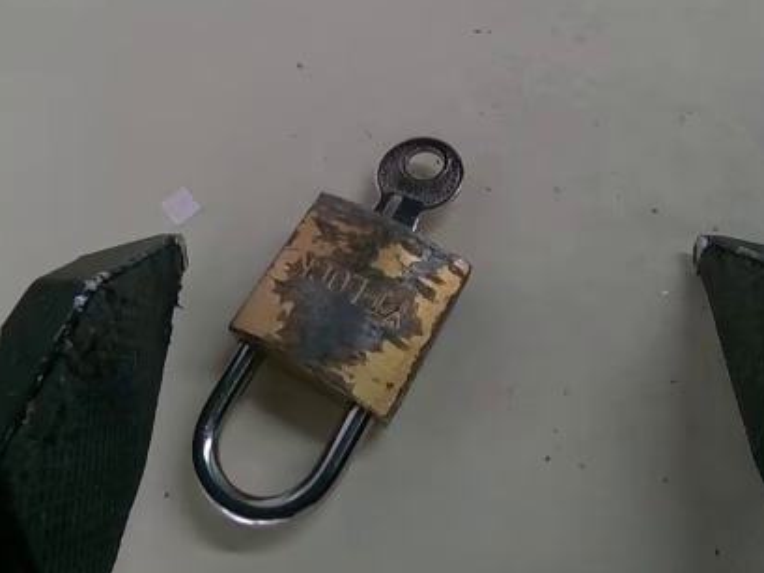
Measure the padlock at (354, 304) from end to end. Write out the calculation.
Physical span ~ 5.9 cm
Endpoints: (219, 508), (455, 154)
Span in the image = sqrt((455 - 219)**2 + (508 - 154)**2) = 425 px
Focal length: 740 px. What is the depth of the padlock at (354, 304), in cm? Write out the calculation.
Distance from the camera = focal length * physical span / span in the image = 740 * 5.9 / 425 = 10.3 cm
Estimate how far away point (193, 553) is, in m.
0.09
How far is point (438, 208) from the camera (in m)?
0.11
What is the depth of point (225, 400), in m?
0.10
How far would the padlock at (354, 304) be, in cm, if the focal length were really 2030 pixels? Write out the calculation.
Distance from the camera = focal length * physical span / span in the image = 2030 * 5.9 / 425 = 28.2 cm
